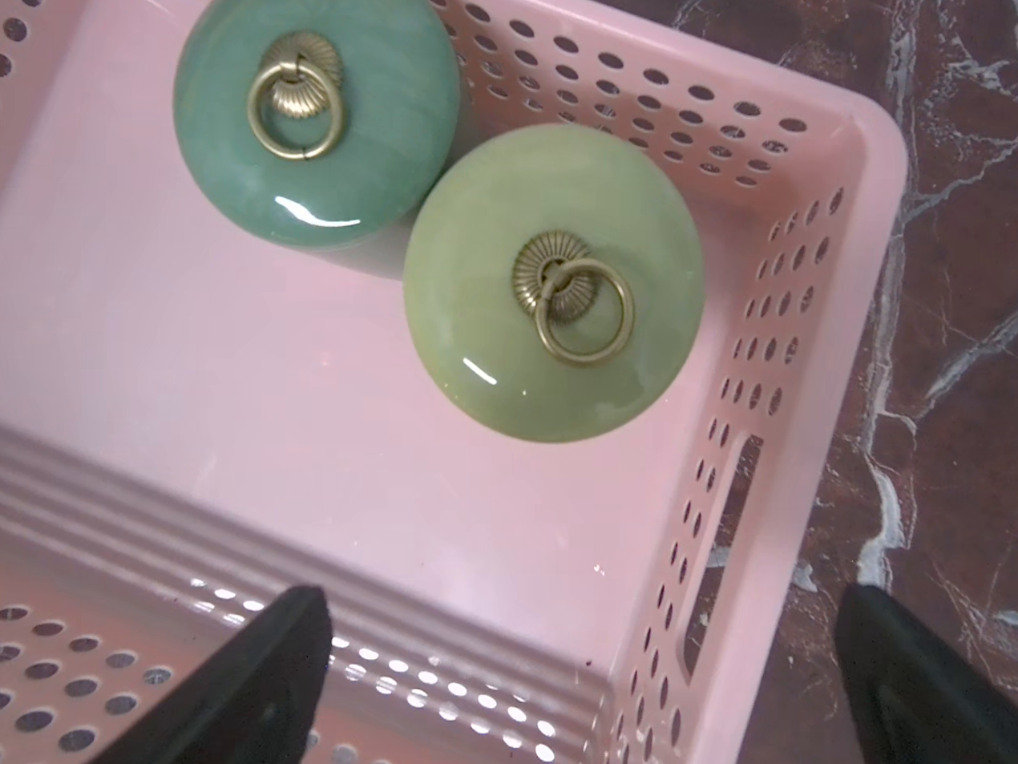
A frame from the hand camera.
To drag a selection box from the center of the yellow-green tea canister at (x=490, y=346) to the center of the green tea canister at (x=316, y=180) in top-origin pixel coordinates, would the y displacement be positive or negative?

Negative.

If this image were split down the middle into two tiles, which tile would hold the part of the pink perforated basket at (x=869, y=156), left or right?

Right.

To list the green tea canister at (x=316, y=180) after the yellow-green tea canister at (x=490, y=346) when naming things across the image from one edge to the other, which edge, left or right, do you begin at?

Right.

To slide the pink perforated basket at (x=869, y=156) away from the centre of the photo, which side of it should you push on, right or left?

Left.

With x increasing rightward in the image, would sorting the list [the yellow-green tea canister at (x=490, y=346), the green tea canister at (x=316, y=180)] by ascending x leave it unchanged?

No.

